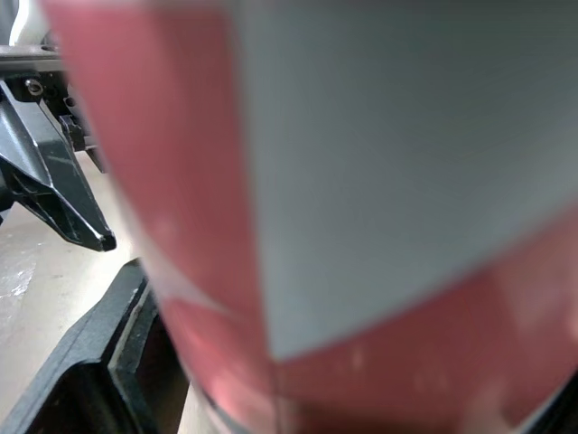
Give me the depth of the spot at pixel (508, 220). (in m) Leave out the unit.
0.062
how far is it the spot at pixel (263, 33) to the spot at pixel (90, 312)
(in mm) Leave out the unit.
59
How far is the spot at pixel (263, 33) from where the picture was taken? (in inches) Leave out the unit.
2.1
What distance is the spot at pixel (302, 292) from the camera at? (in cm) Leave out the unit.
6.0
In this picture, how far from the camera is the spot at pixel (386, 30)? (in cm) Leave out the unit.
4.8
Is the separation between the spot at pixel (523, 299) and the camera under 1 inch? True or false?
False
